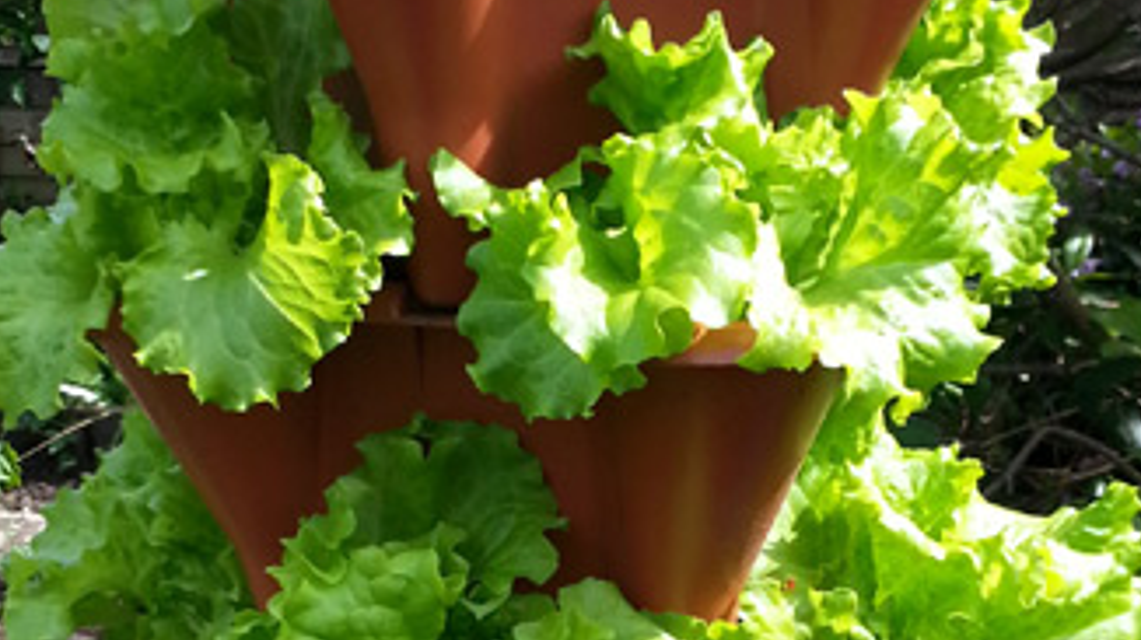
Q1. Tell me how far into the scene the vertical garden planter near (635, 484) sits, measured from the camera.
A1. Approximately 106.4 centimeters.

Q2. If you measured straight from pixel (519, 246) to the vertical garden planter near (635, 484) with a ruler, what would you get?
A2. ~13.3 centimeters

Q3. Is the terracotta planter near (607, 466) nearer than 46 centimeters to the camera or not? (yes/no)
A3. No

Q4. does the camera sit more than 250 centimeters from pixel (19, 340)
(yes/no)
A4. No

Q5. Could you estimate how far pixel (904, 159) is from the camera?
A5. That's 100.7 centimeters.

